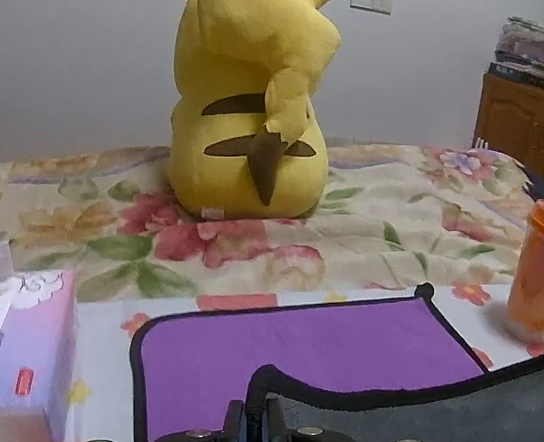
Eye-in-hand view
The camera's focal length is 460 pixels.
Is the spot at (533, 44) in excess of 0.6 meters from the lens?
yes
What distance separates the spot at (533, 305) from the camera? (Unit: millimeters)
398 millimeters
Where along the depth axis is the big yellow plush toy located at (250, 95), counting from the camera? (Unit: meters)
0.598 meters
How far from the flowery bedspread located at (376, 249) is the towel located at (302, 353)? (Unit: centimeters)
27.4 centimeters
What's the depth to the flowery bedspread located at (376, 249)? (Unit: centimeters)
59.6 centimeters
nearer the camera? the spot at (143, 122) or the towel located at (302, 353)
the towel located at (302, 353)
